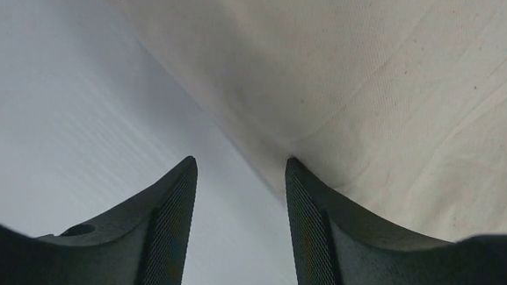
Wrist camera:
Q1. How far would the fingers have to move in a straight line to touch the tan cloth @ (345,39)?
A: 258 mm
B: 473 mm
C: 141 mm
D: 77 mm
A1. D

